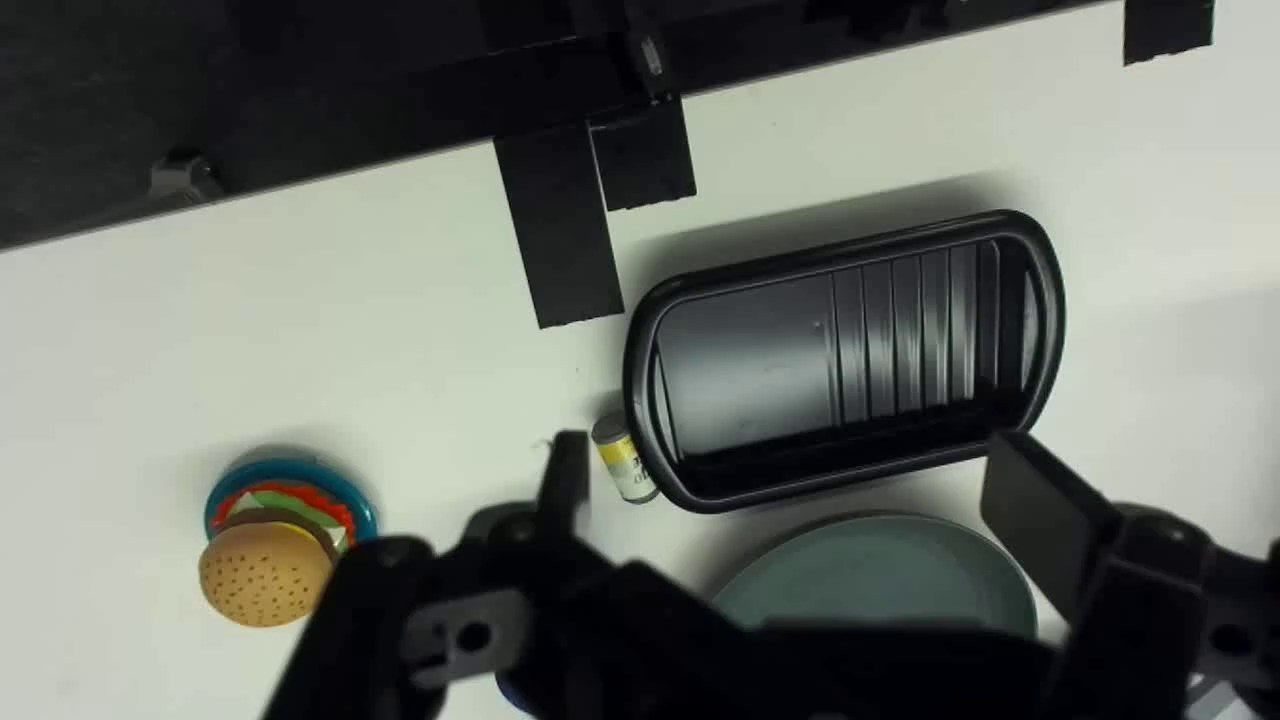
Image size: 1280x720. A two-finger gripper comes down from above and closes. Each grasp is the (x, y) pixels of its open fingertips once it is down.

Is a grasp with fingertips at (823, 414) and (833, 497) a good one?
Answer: No

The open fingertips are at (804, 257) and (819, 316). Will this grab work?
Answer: No

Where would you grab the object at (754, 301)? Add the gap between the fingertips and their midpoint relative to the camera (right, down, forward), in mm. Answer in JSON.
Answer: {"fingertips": [[806, 220], [818, 349]], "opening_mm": 79, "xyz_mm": [97, -43, 422]}

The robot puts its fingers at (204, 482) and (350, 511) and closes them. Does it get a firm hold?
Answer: No

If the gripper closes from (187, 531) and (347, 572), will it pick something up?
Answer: Yes

